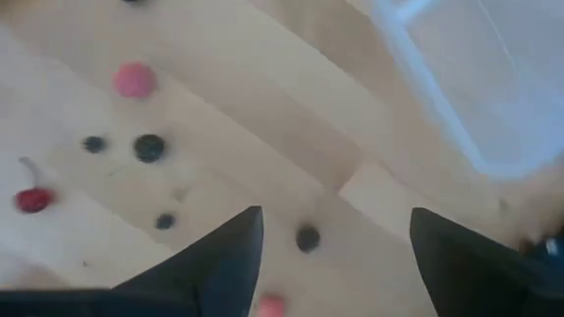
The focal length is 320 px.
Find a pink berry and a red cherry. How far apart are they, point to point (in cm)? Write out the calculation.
Pink berry: pixel (134, 78), depth: about 27.0 cm
Red cherry: pixel (33, 198), depth: about 28.7 cm
Offset in the image plane: about 14.6 cm
Depth offset = 28.7 - 27.0 = 1.7 cm
Total distance = sqrt(offset in the image plane^2 + depth offset^2) = sqrt(14.6^2 + 1.7^2) = 14.7 cm
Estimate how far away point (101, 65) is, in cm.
28.4
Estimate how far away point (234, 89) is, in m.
0.283
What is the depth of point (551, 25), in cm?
26.5
